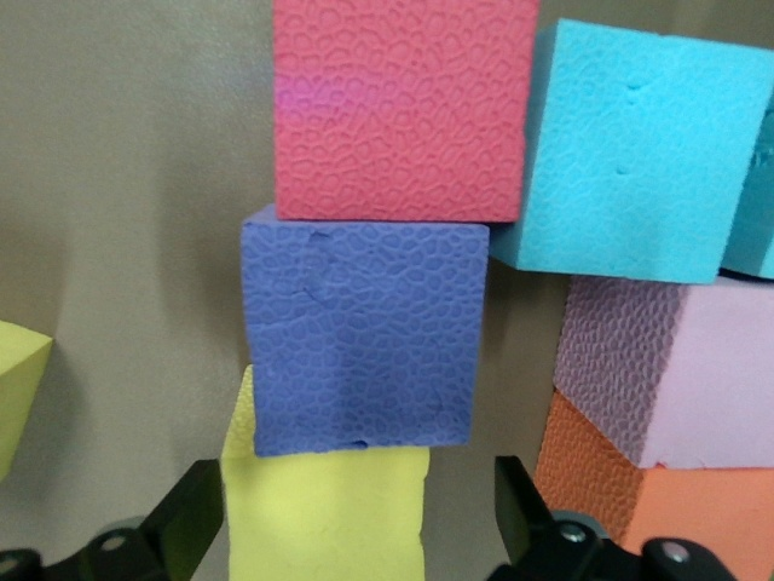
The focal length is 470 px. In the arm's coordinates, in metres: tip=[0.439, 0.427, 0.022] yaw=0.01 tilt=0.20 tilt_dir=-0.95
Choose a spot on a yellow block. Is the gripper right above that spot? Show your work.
Yellow block: at (336, 515)
Where the gripper would land: (359, 463)
Error right in the image ≈ -0.008 m
Error up in the image ≈ 0.009 m, ignoring height (the point only appears below the landing spot because of the viewpoint)
Image right, in the arm's axes = (cos(yaw), sin(yaw)) = (cos(0.01), sin(0.01)) = (1.000, 0.010)
Image up, in the arm's axes = (-sin(yaw), cos(yaw)) = (-0.010, 1.000)
Move = error right × image right + error up × image up = -0.008 × (1.000, 0.010) + 0.009 × (-0.010, 1.000) = (-0.008, 0.009) m
Target = tip + move = (0.439, 0.427) + (-0.008, 0.009) = (0.431, 0.436) m
Distance to move = √((-0.008)² + 0.009²) = 0.012 m
Lined up (within 0.02 m)? 0.012 < 0.02, so yes
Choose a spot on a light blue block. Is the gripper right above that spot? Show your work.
Light blue block: at (643, 124)
Where the gripper would land: (359, 463)
Error right in the image ≈ 0.069 m
Error up in the image ≈ 0.109 m
Image right, in the arm's axes = (cos(yaw), sin(yaw)) = (cos(0.01), sin(0.01)) = (1.000, 0.010)
Image up, in the arm's axes = (-sin(yaw), cos(yaw)) = (-0.010, 1.000)
Move = error right × image right + error up × image up = 0.069 × (1.000, 0.010) + 0.109 × (-0.010, 1.000) = (0.068, 0.110) m
Target = tip + move = (0.439, 0.427) + (0.068, 0.110) = (0.507, 0.537) m
Distance to move = √(0.068² + 0.110²) = 0.129 m
Lined up (within 0.02 m)? 0.129 ≥ 0.02, so no
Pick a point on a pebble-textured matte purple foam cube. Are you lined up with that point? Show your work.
Pebble-textured matte purple foam cube: at (364, 309)
Where the gripper would land: (359, 463)
Error right in the image ≈ 0.001 m
Error up in the image ≈ 0.068 m
Image right, in the arm's axes = (cos(yaw), sin(yaw)) = (cos(0.01), sin(0.01)) = (1.000, 0.010)
Image up, in the arm's axes = (-sin(yaw), cos(yaw)) = (-0.010, 1.000)
Move = error right × image right + error up × image up = 0.001 × (1.000, 0.010) + 0.068 × (-0.010, 1.000) = (0.000, 0.068) m
Target = tip + move = (0.439, 0.427) + (0.000, 0.068) = (0.439, 0.495) m
Distance to move = √(0.000² + 0.068²) = 0.068 m
Lined up (within 0.02 m)? 0.068 ≥ 0.02, so no
